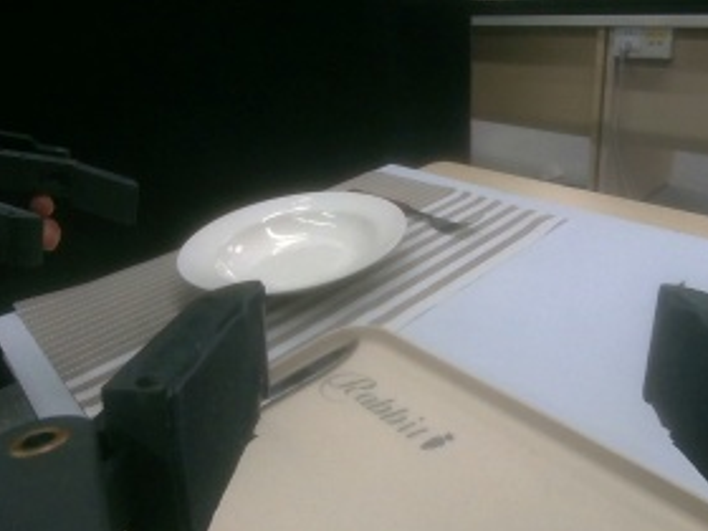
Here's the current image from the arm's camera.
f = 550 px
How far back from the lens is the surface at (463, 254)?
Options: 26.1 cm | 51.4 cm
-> 51.4 cm
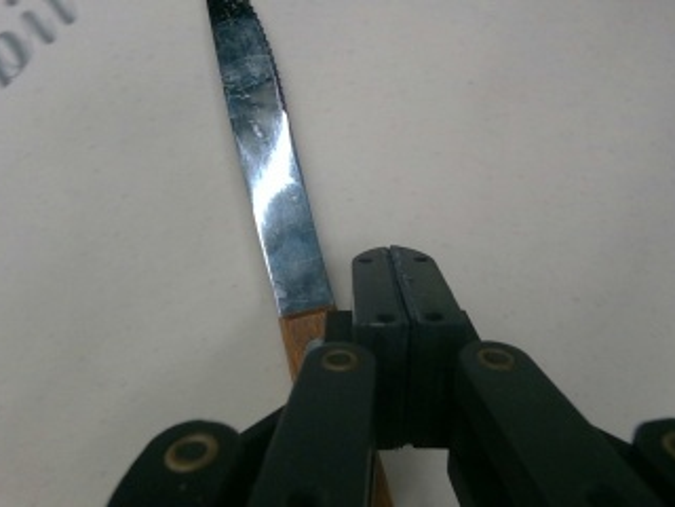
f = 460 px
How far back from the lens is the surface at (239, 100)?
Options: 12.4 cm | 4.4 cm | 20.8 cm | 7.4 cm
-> 12.4 cm
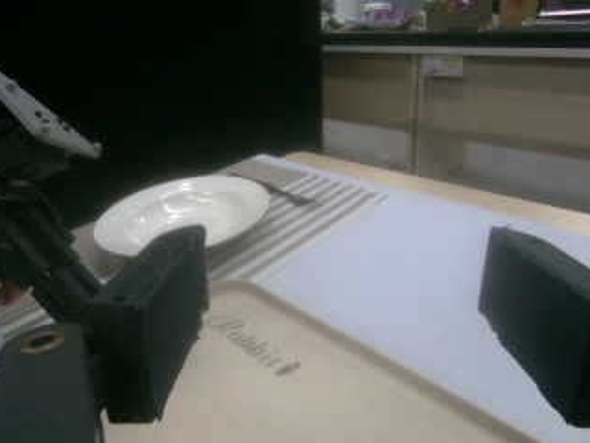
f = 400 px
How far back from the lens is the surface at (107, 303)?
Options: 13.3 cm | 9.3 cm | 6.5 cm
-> 6.5 cm
